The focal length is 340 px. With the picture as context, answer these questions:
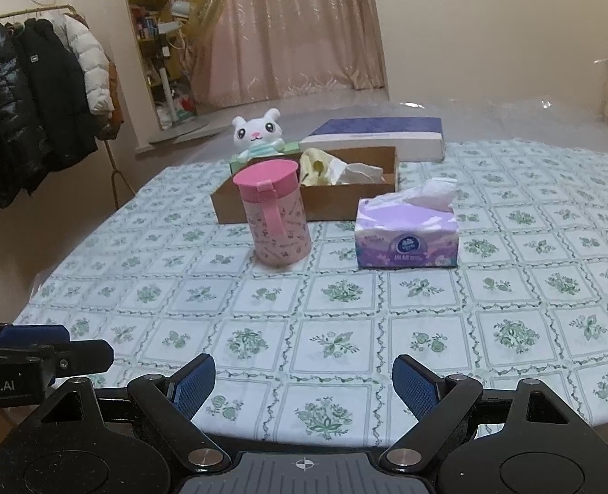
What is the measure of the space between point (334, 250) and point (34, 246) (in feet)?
4.677

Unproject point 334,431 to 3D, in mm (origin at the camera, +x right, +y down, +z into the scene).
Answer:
(28, 162, 265)

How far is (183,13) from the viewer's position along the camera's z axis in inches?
62.06

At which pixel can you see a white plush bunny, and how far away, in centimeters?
(256, 135), 81.1 centimeters

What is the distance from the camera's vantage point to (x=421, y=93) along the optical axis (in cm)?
144.0

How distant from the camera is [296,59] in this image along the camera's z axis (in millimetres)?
2115

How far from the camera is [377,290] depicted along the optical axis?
1.348 ft

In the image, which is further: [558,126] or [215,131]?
[215,131]

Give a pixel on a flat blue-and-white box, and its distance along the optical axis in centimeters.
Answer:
(377, 135), 79.1 centimeters

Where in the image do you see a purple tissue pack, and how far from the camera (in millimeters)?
(407, 239), 416 millimeters

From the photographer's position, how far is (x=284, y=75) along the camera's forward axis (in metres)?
2.191

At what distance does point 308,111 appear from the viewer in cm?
154.3

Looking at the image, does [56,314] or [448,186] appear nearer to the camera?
[448,186]

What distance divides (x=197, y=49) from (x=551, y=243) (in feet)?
8.363

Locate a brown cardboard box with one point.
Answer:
(350, 196)

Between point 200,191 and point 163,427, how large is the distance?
32.59 inches

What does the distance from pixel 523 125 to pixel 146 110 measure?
204.4 centimetres

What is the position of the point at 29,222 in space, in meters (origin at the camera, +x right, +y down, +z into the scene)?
(-1.216, -0.143, 1.135)

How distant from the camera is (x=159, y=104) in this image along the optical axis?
6.521ft

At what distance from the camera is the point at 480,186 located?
1.984 ft

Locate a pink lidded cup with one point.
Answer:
[276, 212]

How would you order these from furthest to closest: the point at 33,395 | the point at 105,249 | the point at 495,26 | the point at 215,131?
the point at 215,131 → the point at 495,26 → the point at 105,249 → the point at 33,395
